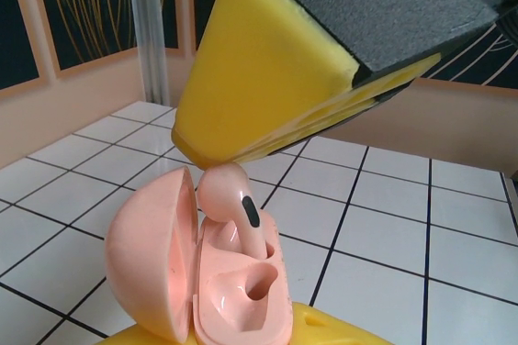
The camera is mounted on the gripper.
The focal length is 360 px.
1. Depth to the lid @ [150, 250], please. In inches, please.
2.6 inches
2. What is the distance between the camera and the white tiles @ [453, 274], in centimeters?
38.1 centimeters
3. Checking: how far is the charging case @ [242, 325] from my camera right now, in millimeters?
74 millimeters
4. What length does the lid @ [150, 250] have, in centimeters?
3.2 centimeters
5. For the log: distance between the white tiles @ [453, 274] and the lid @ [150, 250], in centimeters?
40.9 centimeters
